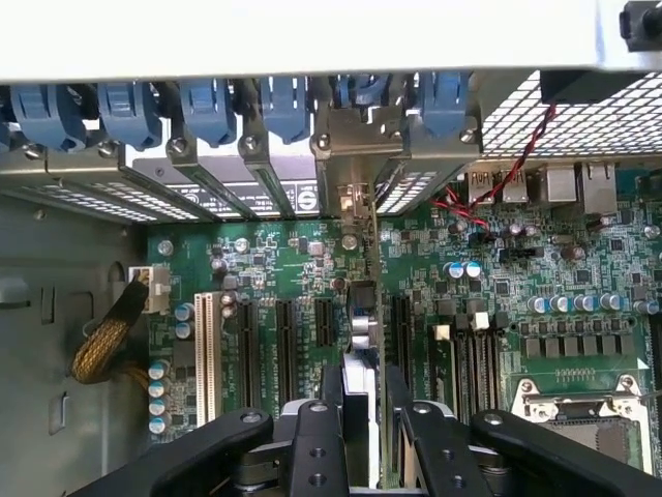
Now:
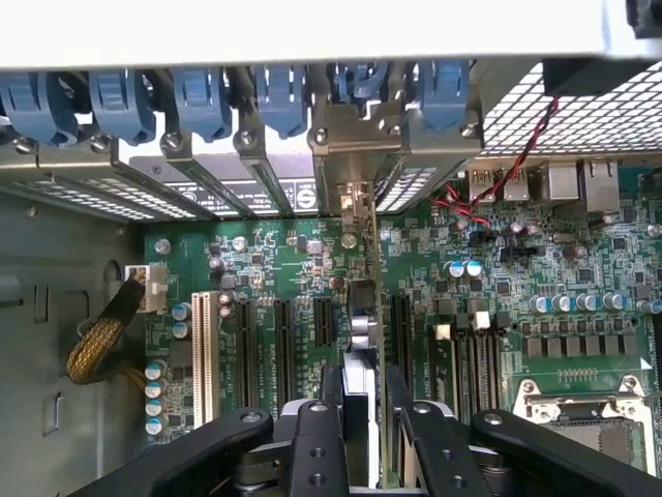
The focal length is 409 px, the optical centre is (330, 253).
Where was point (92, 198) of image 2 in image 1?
[97, 201]
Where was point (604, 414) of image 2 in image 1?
[601, 413]
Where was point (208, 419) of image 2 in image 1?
[210, 419]
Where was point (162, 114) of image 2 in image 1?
[168, 120]
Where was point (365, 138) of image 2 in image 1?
[366, 142]
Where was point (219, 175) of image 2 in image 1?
[222, 177]
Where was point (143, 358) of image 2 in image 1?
[146, 358]
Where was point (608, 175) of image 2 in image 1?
[606, 177]
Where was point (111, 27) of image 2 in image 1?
[122, 40]
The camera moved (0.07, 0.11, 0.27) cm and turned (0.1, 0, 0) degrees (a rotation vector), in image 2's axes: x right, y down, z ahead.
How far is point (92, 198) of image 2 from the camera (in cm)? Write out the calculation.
In image 1: (97, 201)
Lens distortion: small
Corrected for the turn = (97, 201) rotated by (-0.1, 0, 0) degrees = (97, 202)
Shift in x = 97 - 92 = 5 px, too small to triangulate
Depth by eye: about 14.9 cm
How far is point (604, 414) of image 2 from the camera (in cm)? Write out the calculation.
In image 1: (601, 413)
Lens distortion: small
Corrected for the turn = (601, 413) rotated by (-0.1, 0, 0) degrees = (601, 414)
Shift in x = 601 - 604 = -3 px, too small to triangulate
Depth by eye: about 21.4 cm
